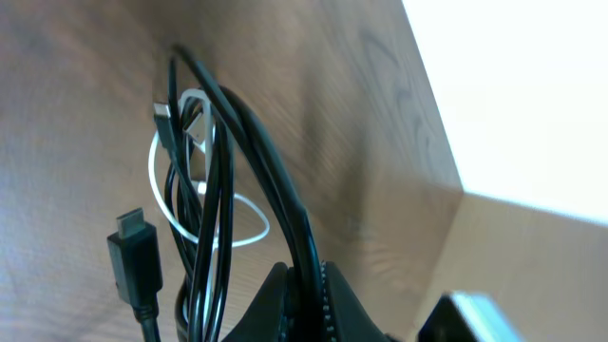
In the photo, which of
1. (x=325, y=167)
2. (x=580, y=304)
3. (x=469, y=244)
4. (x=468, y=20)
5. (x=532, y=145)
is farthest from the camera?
(x=469, y=244)

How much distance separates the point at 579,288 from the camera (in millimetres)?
689

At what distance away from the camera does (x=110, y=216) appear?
8.66 inches

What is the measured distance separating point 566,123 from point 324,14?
0.465 m

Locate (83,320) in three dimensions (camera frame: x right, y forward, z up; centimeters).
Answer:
(-16.2, 22.1, -10.8)

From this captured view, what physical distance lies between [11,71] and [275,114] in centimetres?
19.6

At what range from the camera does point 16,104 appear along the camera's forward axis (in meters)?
0.172

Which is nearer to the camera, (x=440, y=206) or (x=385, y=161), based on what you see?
(x=385, y=161)

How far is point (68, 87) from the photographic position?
7.36 inches

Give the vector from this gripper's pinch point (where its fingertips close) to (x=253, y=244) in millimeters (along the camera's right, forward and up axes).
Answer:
(-56, 234, -44)

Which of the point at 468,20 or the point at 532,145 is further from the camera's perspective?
the point at 532,145

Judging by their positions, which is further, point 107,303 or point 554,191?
point 554,191

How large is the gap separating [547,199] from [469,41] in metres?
0.527

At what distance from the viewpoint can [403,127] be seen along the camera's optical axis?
53.3 cm

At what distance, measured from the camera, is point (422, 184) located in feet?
2.148

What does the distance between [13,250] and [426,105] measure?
59.5 cm

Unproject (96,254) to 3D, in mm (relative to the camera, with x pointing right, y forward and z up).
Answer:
(-150, 218, -59)

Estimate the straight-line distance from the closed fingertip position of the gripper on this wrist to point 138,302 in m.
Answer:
0.147

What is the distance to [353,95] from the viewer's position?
40.7 centimetres

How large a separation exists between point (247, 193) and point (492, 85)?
454 mm

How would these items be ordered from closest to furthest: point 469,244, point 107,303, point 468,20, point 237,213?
point 107,303, point 237,213, point 468,20, point 469,244

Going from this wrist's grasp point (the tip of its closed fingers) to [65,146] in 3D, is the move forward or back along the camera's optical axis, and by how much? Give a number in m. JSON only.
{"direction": "forward", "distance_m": 0.097}

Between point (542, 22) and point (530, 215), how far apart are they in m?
0.591

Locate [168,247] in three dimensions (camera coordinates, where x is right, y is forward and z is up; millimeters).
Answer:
(-116, 258, -64)

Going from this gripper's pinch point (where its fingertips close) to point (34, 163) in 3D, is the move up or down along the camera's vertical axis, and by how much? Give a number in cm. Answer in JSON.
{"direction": "up", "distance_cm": 3.8}

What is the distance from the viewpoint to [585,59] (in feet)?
1.322

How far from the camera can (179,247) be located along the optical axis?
251 mm
